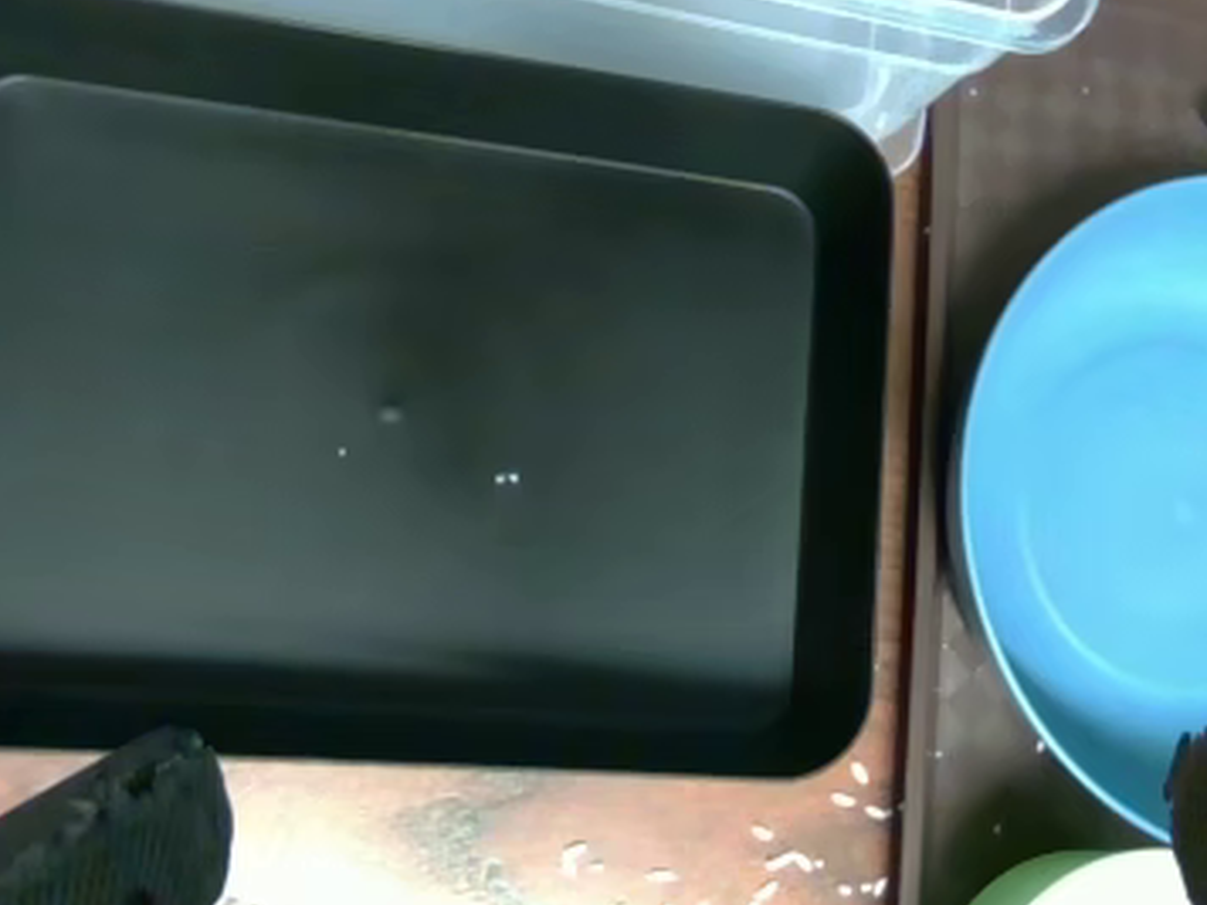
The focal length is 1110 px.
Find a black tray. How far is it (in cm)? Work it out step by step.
Pixel: (350, 394)
Endpoints: (292, 756), (322, 35)
Span in pixels = √((322 − 292)² + (756 − 35)²) = 722 px
Real span ≈ 19.4 cm
Distance = focal length × real span / span in pixels = 1110 × 19.4 / 722 = 29.8 cm
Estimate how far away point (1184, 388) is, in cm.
37.0
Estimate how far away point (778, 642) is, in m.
0.328
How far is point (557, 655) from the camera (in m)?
0.314
